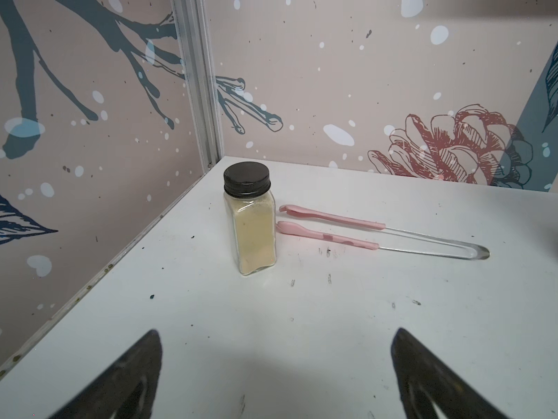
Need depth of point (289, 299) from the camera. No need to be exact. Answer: Roughly 0.23 metres
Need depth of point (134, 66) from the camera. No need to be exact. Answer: Roughly 0.32 metres
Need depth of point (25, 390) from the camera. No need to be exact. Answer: Roughly 0.17 metres
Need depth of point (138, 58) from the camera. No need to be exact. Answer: Roughly 0.33 metres
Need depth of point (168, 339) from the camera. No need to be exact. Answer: Roughly 0.20 metres
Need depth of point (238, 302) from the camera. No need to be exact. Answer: Roughly 0.23 metres
